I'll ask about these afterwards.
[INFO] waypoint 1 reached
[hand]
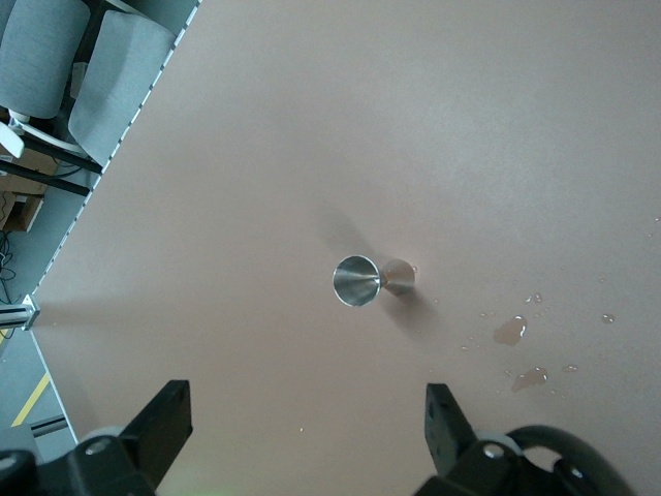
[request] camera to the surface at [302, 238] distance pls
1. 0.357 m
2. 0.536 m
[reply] 2
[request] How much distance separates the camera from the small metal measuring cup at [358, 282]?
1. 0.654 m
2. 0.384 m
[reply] 2
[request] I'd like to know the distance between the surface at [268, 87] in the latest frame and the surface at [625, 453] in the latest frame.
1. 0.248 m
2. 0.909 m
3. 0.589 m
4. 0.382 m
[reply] 3
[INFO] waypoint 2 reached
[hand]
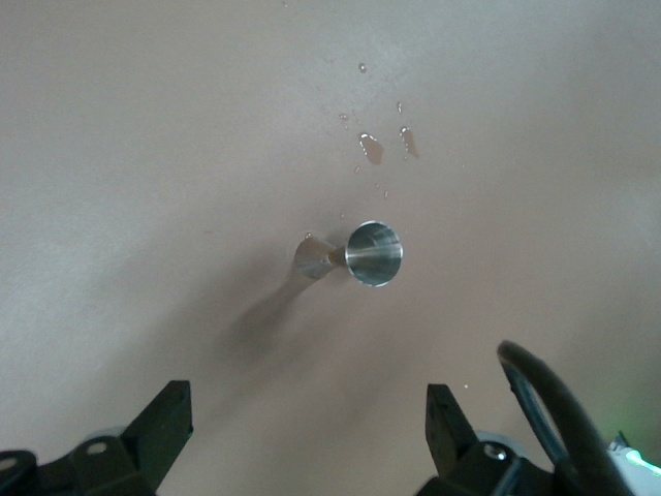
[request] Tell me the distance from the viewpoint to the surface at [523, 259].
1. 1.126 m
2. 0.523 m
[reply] 2
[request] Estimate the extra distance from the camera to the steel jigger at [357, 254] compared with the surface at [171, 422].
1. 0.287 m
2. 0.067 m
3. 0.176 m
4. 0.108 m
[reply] 3
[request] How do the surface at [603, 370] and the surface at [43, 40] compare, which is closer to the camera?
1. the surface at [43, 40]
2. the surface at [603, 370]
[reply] 1
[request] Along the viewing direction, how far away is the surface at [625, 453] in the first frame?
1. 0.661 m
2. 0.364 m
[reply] 2
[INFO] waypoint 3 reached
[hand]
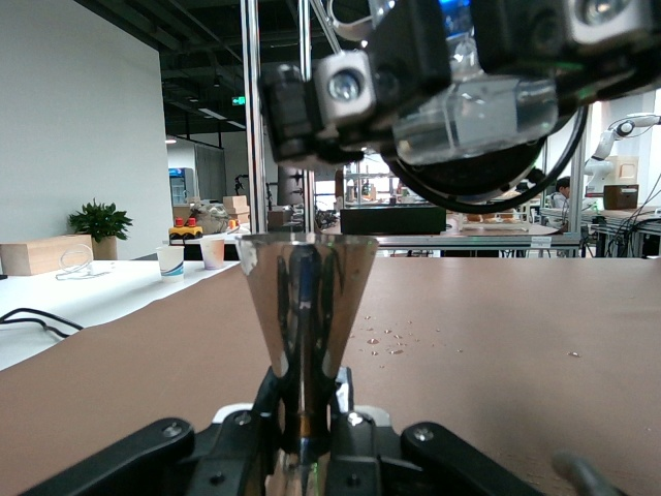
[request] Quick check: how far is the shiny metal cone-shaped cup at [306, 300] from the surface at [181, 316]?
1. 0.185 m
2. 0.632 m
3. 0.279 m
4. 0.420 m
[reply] 2
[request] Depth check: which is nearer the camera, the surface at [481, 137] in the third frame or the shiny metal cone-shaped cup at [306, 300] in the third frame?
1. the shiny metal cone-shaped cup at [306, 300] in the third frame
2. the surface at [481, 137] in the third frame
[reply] 1
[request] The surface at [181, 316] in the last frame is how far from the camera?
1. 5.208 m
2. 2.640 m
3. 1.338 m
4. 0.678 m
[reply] 4
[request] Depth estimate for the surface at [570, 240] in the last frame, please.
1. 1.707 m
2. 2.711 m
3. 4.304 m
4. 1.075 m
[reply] 1
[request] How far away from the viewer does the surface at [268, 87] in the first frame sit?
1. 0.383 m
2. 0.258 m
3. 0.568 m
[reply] 3
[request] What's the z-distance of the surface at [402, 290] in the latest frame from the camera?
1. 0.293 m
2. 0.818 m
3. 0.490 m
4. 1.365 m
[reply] 2
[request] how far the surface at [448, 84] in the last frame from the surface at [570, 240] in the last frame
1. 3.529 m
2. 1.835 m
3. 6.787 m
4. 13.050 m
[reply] 2
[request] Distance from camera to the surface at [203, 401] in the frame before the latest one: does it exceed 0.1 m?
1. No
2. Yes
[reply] 2
